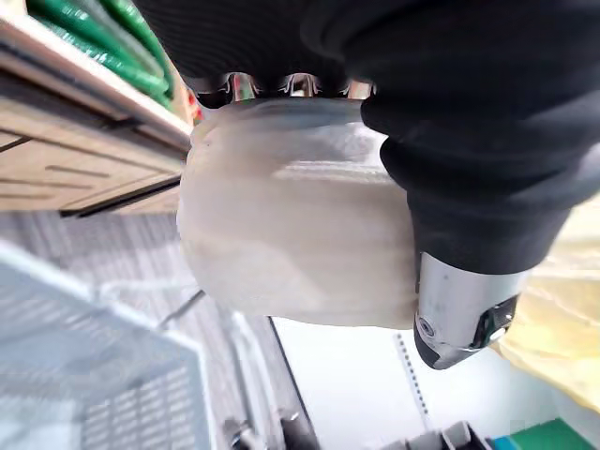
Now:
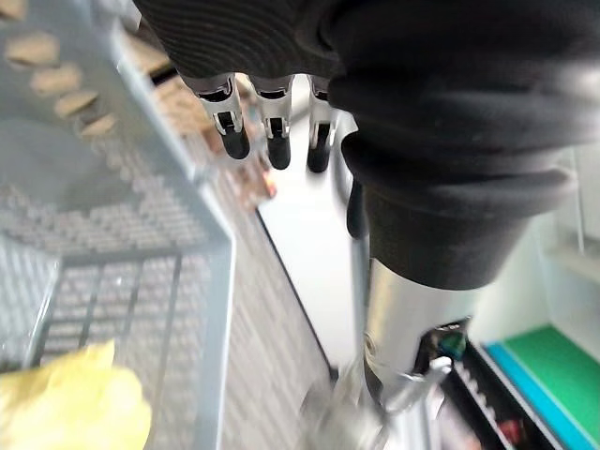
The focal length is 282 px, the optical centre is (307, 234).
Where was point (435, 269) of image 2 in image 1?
on the gripper
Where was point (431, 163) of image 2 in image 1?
on the gripper
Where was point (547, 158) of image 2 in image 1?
moved
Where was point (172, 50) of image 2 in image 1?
on the gripper
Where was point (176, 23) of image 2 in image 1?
on the gripper
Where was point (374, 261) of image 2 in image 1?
on the gripper
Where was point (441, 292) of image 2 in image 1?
on the gripper
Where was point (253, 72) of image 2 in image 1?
on the gripper
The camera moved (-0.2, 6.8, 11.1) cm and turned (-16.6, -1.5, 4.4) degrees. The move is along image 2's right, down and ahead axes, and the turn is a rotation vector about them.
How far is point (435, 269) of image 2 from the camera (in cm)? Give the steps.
Match in image 1: it moves with the camera, so can't triangulate
Depth ~ 8.8 cm
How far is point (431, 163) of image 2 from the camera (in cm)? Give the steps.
Match in image 1: it moves with the camera, so can't triangulate
Depth ~ 7.0 cm
